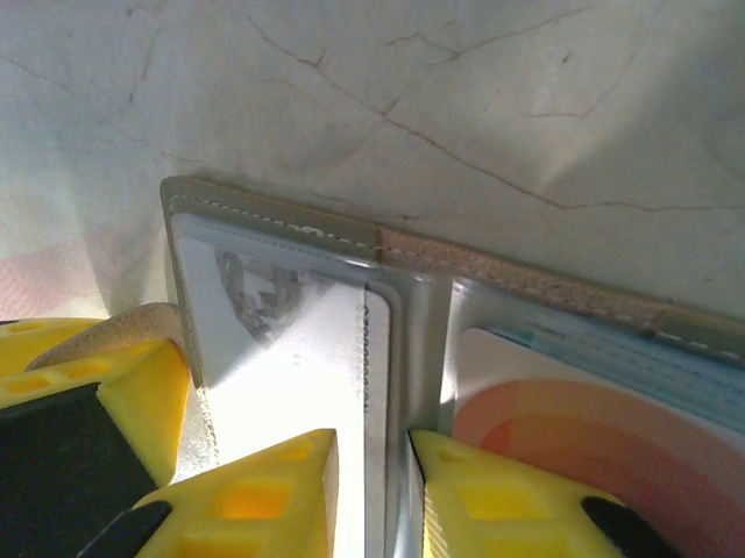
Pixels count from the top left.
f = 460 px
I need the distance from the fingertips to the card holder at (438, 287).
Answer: 3.9 centimetres.
